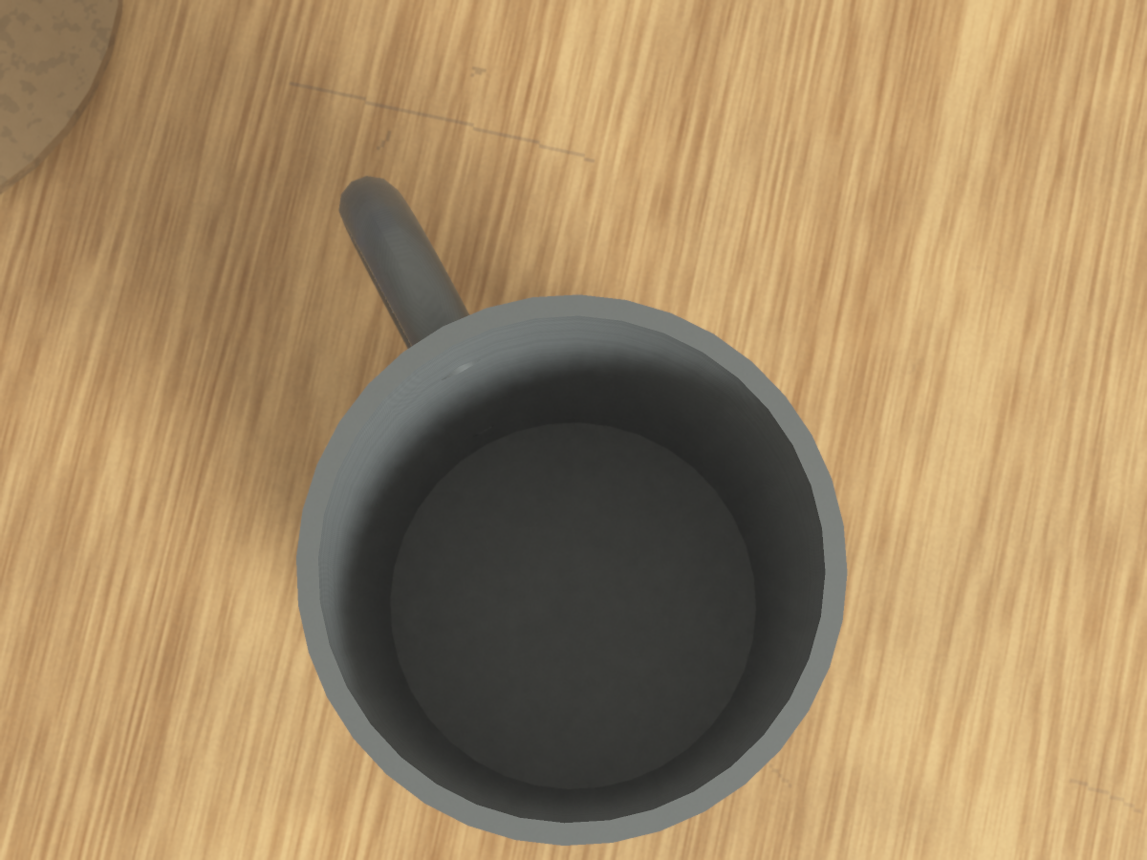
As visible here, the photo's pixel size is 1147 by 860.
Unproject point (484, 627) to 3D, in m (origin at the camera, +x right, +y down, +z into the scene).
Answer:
(-0.017, 0.037, 0.379)

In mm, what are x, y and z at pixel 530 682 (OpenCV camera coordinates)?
(-8, 48, 378)

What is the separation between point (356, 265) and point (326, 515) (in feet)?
0.406

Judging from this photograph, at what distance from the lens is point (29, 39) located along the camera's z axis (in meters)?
0.395

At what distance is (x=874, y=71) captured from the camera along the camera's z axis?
0.398 metres

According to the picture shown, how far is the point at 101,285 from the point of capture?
39.2cm

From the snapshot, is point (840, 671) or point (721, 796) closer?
point (721, 796)

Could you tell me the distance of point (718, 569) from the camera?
1.249 feet

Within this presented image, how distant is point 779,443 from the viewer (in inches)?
11.24

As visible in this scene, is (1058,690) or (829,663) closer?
(829,663)

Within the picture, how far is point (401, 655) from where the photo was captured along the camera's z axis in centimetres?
37.9

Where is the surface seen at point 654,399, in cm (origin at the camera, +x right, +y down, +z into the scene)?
(1.4, -0.5, 33.6)

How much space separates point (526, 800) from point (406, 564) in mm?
77

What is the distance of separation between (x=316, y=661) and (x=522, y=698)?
0.110 metres

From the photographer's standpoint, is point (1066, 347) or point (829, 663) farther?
point (1066, 347)

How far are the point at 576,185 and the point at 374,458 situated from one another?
0.366ft

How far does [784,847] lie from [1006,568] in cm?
6.8

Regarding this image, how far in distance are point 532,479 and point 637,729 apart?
5.1 centimetres

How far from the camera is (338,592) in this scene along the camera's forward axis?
0.971 feet

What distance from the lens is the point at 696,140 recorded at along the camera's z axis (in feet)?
1.300

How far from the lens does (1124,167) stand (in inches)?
15.56
